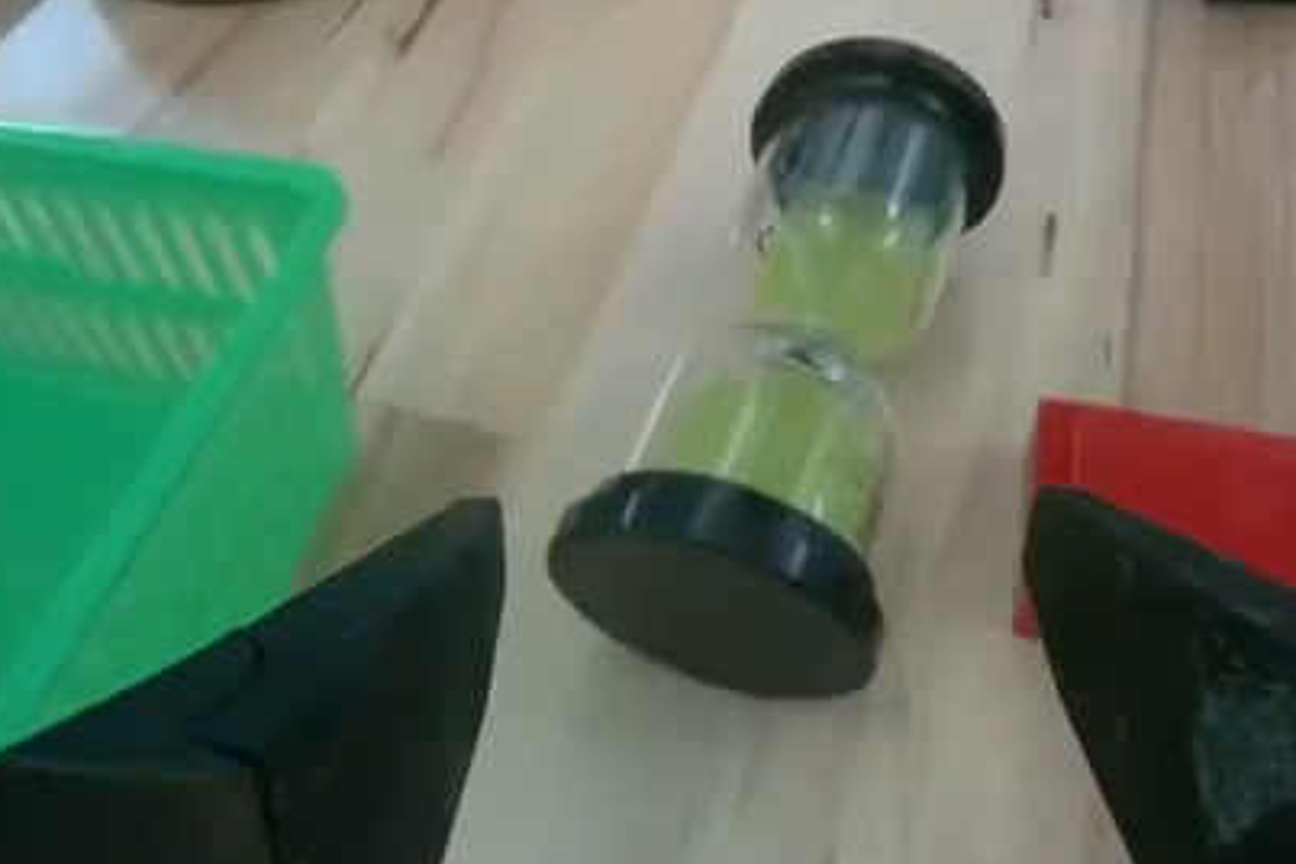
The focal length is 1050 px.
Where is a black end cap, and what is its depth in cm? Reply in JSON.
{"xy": [710, 572], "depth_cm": 13.0}
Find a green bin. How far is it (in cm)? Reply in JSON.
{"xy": [1, 420], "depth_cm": 19.8}
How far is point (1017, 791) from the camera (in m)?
0.15
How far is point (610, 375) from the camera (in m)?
0.20
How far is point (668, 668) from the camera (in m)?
0.16
